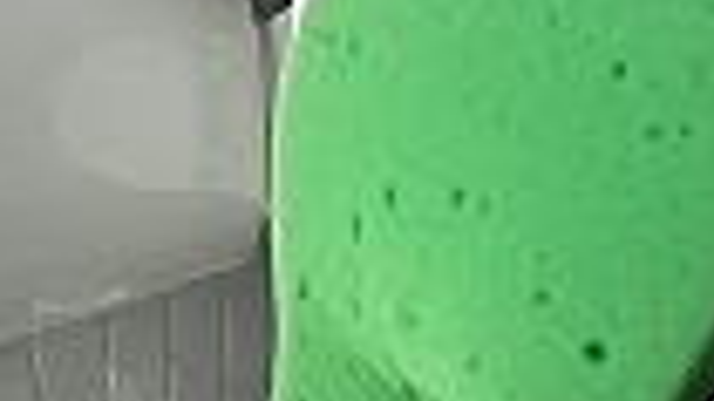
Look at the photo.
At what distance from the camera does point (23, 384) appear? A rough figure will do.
Approx. 77 centimeters.
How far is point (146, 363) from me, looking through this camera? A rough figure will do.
Approx. 85 centimeters.
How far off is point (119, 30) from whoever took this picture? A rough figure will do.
Approx. 54 centimeters.
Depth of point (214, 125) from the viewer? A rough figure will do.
Approx. 58 centimeters.
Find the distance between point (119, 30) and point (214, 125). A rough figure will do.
Approx. 11 centimeters.
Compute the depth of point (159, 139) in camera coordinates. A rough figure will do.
Approx. 57 centimeters.
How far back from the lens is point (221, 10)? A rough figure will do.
Approx. 59 centimeters.
